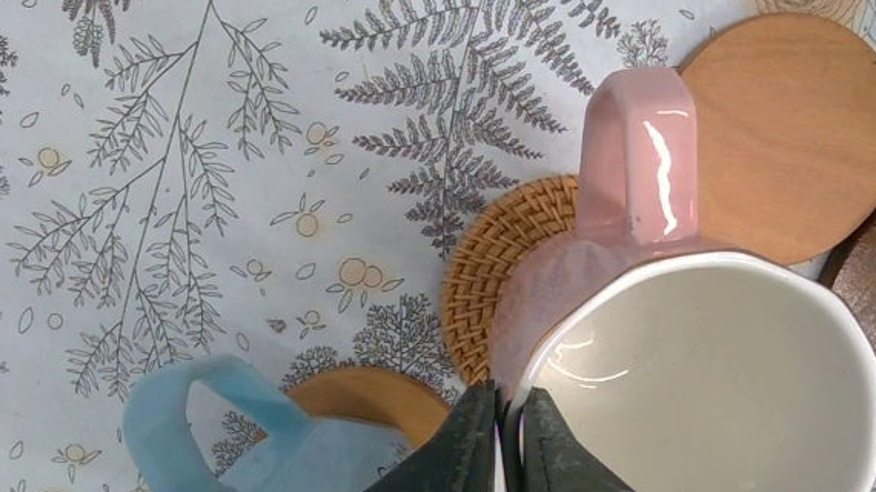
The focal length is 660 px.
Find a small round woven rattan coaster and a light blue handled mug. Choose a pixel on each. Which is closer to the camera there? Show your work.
Small round woven rattan coaster: at (530, 216), depth ≈ 24.4 cm
Light blue handled mug: at (321, 457), depth ≈ 19.8 cm
Depths: 19.8 < 24.4
Answer: light blue handled mug
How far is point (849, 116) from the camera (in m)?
0.237
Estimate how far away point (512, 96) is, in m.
0.240
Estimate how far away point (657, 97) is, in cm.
13.2
